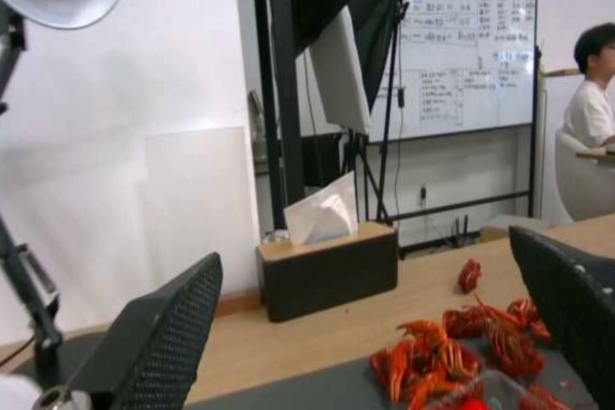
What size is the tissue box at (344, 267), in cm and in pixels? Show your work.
Real size ≈ 22.9 cm
Endpoints: (260, 285), (397, 256)
Apparent size = √((397 − 260)² + (285 − 256)²) = 140 px
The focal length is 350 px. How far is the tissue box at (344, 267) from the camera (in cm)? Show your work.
Depth = focal length × real size ÷ apparent size = 350 × 22.9 ÷ 140 = 57.2 cm
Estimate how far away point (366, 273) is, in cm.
57.3
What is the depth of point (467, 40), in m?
2.60
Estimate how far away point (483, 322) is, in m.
0.44
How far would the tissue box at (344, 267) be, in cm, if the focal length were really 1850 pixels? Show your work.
Depth = focal length × real size ÷ apparent size = 1850 × 22.9 ÷ 140 = 302.6 cm
